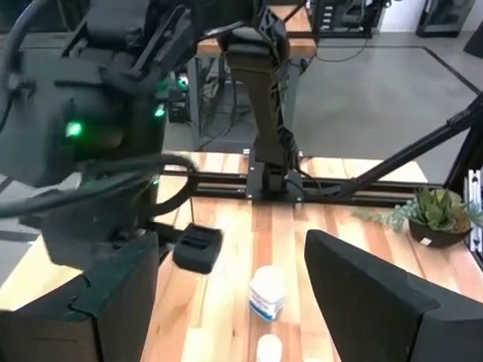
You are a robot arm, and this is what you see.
What's the along-axis gap between the gripper tips and the white cap at (x=269, y=346)? 9.7 inches
In order to align with the white cap at (x=269, y=346), should the arm translate left or right? Right
For pointing straight at the white cap at (x=269, y=346), is the needed shift up or down in the camera frame? Down
